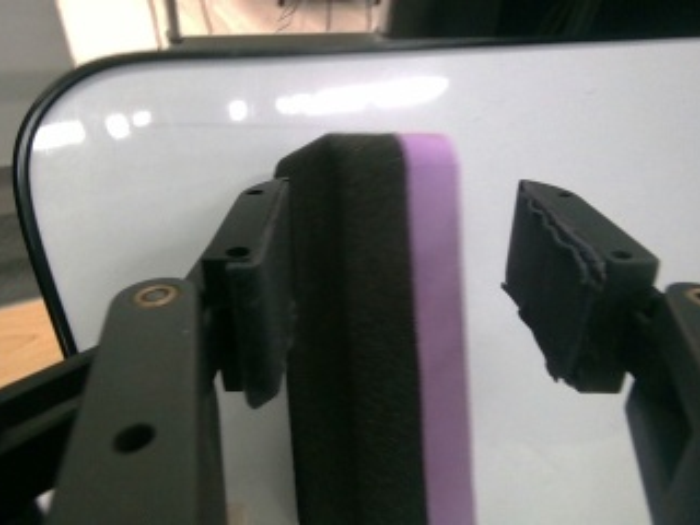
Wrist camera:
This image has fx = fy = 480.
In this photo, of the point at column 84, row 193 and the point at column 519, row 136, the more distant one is the point at column 519, row 136.
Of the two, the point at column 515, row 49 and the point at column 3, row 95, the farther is the point at column 3, row 95.
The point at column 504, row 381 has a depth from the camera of 0.173 meters.
